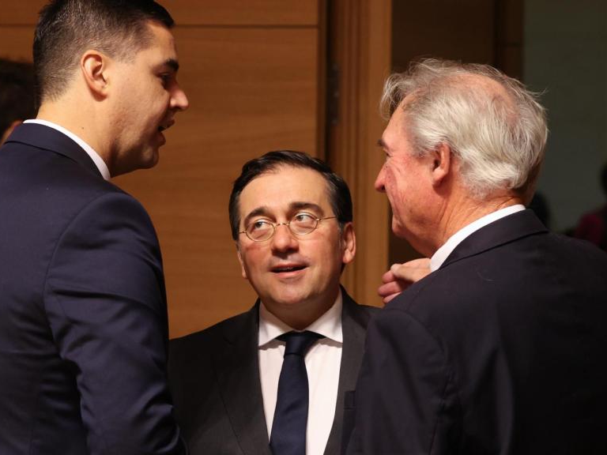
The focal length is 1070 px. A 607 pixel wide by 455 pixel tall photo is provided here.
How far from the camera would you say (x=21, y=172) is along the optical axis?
6.14 ft

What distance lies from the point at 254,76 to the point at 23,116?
74 cm

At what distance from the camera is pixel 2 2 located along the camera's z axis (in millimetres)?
3506

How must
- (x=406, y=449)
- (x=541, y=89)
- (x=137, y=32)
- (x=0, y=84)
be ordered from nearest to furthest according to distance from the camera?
(x=406, y=449) < (x=137, y=32) < (x=0, y=84) < (x=541, y=89)

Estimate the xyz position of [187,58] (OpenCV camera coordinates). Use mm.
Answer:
(-376, -551, 3463)

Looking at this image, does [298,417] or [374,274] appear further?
[374,274]

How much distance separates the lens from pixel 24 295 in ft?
5.74

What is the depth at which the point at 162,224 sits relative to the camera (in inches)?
138

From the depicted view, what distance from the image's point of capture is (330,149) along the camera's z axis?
3.47 metres

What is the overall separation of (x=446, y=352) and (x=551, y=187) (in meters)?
6.68

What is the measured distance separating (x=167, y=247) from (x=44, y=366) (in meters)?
1.75

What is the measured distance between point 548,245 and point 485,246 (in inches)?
4.8

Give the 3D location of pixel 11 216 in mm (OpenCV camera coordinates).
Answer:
(-496, -19, 1805)

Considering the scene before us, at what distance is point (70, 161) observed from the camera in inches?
74.7

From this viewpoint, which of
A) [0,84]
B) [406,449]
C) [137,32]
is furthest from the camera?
[0,84]

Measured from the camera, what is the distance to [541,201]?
14.5 ft

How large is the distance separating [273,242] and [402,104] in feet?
1.84

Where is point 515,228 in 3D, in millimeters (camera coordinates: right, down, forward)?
(359, 2, 1807)

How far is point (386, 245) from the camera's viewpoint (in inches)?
135

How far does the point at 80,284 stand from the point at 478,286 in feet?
2.11

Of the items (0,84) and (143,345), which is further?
(0,84)

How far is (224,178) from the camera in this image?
11.4 ft

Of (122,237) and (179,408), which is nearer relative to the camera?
(122,237)
